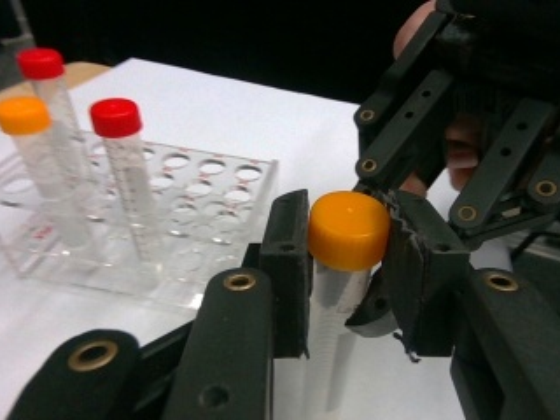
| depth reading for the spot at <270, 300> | 6.6 cm. |
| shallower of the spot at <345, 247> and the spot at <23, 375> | The spot at <345, 247>. |
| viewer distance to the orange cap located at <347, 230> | 8.5 cm. |
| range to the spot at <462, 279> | 7.0 cm. |
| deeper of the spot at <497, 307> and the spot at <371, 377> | The spot at <371, 377>. |
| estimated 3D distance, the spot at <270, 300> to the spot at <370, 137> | 9.6 cm. |
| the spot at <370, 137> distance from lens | 14.4 cm. |
